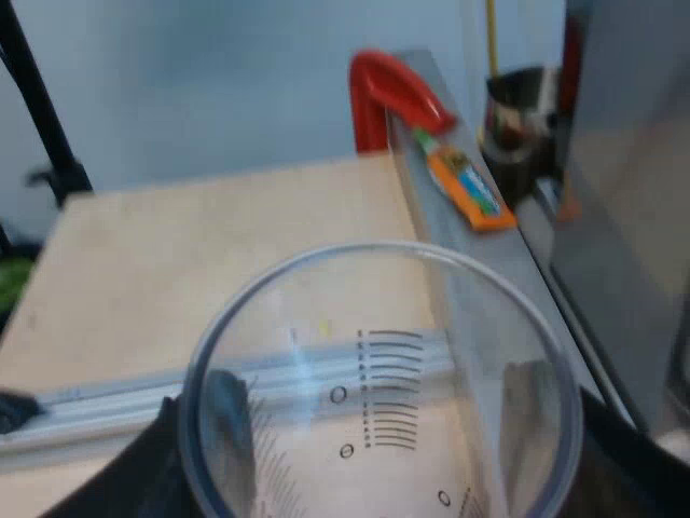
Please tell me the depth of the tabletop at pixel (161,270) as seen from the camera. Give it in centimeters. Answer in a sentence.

The range from the camera to the tabletop at pixel (161,270) is 46.4 centimeters.

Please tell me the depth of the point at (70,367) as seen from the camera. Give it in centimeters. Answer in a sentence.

The range from the camera to the point at (70,367) is 39.9 centimeters.

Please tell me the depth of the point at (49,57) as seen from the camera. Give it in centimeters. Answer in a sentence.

The range from the camera to the point at (49,57) is 100.2 centimeters.

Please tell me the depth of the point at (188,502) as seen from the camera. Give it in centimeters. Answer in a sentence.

The range from the camera to the point at (188,502) is 8.6 centimeters.

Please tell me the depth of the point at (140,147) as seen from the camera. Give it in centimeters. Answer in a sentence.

The range from the camera to the point at (140,147) is 110.9 centimeters.

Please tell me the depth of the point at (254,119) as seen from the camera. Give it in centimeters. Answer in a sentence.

The range from the camera to the point at (254,119) is 108.1 centimeters.

